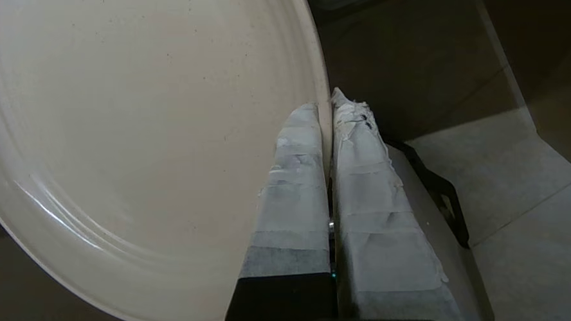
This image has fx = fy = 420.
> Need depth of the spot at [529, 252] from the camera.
108.1 cm
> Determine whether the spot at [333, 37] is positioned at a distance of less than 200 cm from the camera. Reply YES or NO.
YES
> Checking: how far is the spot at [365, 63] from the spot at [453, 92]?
22.5 cm
